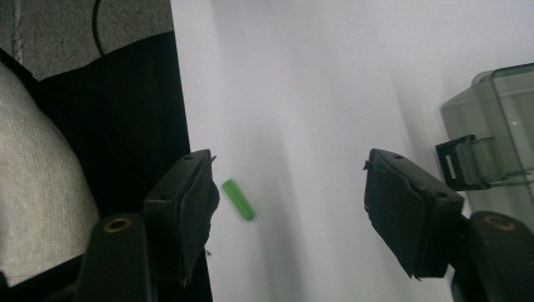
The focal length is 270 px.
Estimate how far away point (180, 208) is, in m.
0.07
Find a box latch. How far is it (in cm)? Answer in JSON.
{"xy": [464, 161], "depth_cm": 13.5}
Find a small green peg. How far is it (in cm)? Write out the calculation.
Pixel: (237, 200)
Edges: (226, 181), (251, 219)
Size in the image = sqrt((251 - 226)**2 + (219 - 181)**2) = 45 px
Actual size ~ 2.6 cm
Distance = focal length * actual size / size in the image = 270 * 2.6 / 45 = 15.6 cm
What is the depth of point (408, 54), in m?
0.17
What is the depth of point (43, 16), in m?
0.93
